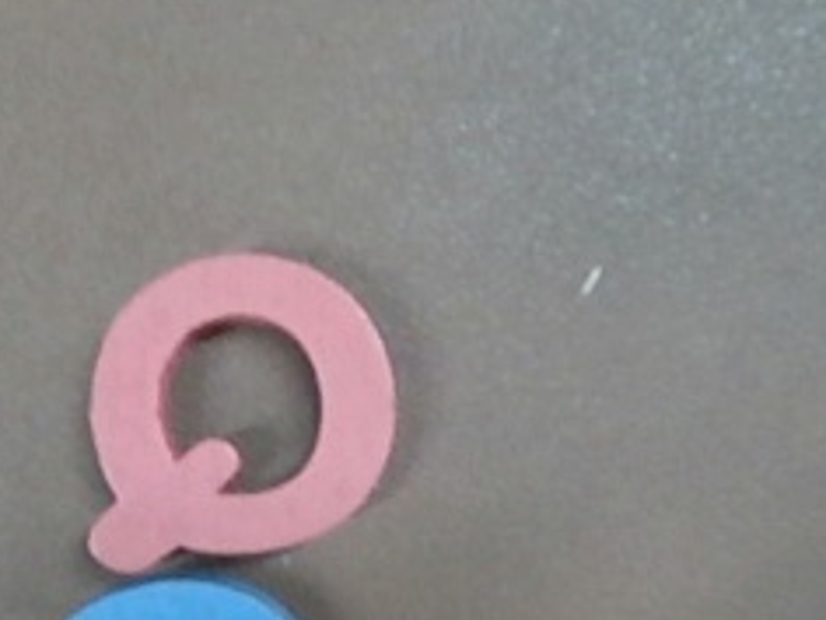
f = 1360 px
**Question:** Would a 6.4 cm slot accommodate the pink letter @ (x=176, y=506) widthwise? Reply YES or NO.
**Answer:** YES

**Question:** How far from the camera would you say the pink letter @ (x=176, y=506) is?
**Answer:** 0.144 m

